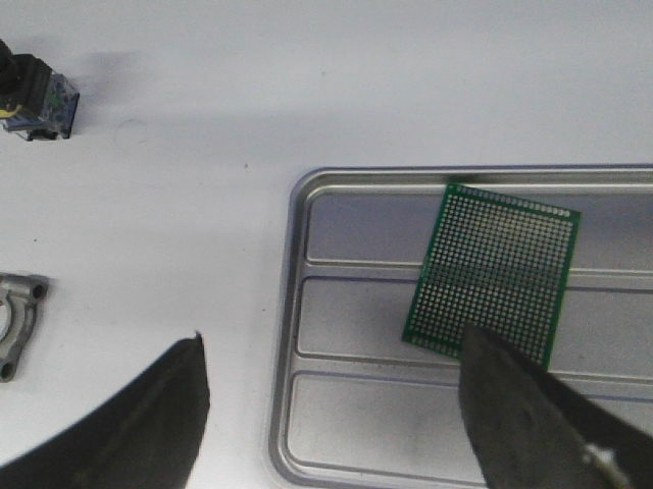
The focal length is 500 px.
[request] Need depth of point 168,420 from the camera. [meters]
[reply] 0.092 meters
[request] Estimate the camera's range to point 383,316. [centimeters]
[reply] 23.3 centimeters
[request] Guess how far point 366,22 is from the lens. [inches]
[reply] 11.7 inches
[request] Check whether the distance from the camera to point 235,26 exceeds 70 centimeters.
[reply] no
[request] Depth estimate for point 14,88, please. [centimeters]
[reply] 27.1 centimeters
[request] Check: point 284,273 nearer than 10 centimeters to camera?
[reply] no
